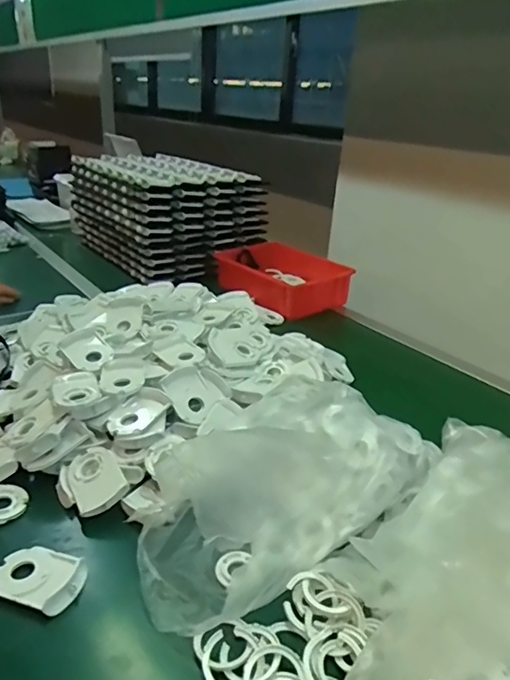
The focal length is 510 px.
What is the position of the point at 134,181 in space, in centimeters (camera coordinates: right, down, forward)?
(-28.2, -37.1, 118.7)

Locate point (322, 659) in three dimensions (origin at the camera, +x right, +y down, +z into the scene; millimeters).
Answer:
(56, 266, 424)

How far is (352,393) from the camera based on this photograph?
0.683m

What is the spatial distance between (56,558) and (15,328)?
560mm

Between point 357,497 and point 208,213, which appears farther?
point 208,213

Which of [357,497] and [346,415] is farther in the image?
[346,415]

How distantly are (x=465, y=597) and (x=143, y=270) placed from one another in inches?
41.68

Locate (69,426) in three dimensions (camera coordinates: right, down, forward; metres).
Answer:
(-0.236, 0.110, 0.646)

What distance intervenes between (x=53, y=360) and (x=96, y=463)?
0.261 metres

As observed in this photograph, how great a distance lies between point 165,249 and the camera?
4.133 feet

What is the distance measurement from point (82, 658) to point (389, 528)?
0.299m

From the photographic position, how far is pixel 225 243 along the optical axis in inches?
53.67

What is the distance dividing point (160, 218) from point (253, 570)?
0.922m

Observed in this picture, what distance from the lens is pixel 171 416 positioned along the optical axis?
67.5 centimetres

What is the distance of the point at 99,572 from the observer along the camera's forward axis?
506 millimetres

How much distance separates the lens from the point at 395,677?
0.376m

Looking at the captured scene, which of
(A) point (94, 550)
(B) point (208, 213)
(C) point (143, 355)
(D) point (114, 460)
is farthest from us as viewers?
(B) point (208, 213)

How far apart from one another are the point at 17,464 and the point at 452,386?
94.2cm

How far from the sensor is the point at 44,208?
198.9 cm

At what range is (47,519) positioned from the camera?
0.565 m

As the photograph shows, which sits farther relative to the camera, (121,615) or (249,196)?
(249,196)

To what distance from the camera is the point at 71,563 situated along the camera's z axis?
490 millimetres

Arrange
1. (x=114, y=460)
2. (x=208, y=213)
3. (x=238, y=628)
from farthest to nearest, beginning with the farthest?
(x=208, y=213) > (x=114, y=460) > (x=238, y=628)
